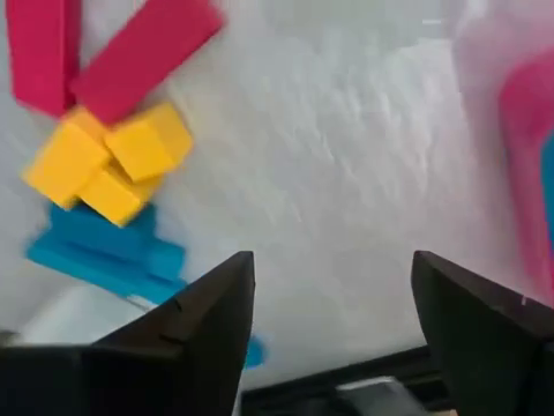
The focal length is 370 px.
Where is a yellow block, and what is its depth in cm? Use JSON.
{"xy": [150, 140], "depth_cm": 19.5}
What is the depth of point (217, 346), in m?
0.07
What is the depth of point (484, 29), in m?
0.17
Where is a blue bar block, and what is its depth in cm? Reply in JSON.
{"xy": [114, 275], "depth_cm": 26.1}
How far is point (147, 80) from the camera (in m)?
0.19
